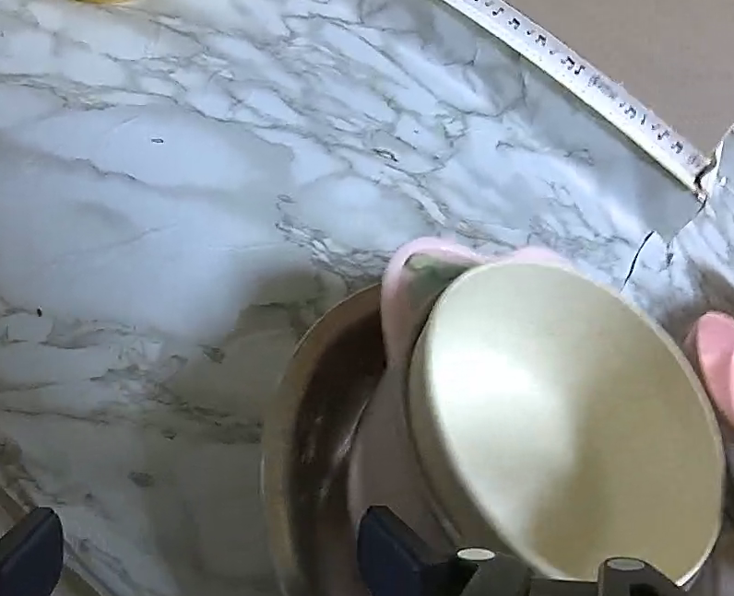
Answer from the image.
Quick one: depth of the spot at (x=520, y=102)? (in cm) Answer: 50.1 centimetres
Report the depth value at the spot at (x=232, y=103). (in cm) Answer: 38.2 centimetres
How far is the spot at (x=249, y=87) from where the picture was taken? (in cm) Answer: 39.9 centimetres
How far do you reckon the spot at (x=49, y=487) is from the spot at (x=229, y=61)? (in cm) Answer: 29.9 centimetres
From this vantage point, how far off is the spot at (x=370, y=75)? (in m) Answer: 0.469 metres
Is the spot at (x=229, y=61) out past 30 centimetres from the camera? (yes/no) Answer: yes
